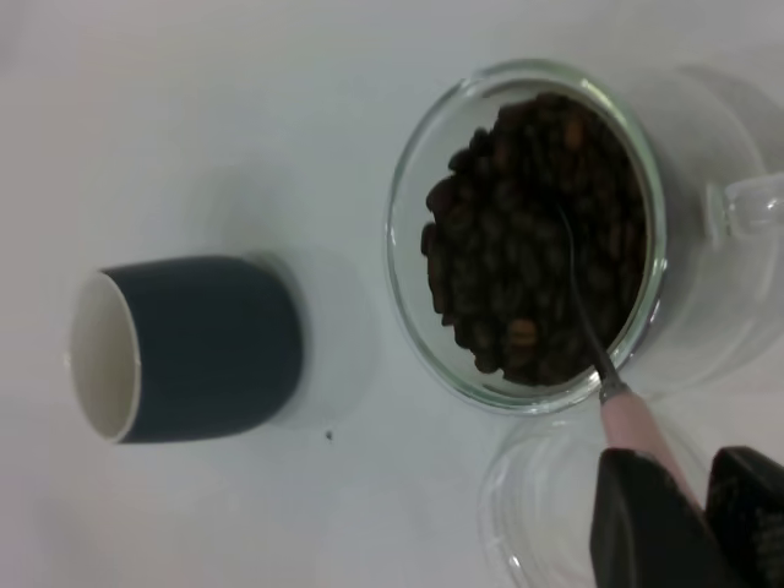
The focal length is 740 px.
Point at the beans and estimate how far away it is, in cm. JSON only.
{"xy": [539, 234], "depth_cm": 20.0}
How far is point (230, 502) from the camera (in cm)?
44.4
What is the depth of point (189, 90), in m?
0.45
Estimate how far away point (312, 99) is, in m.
0.37
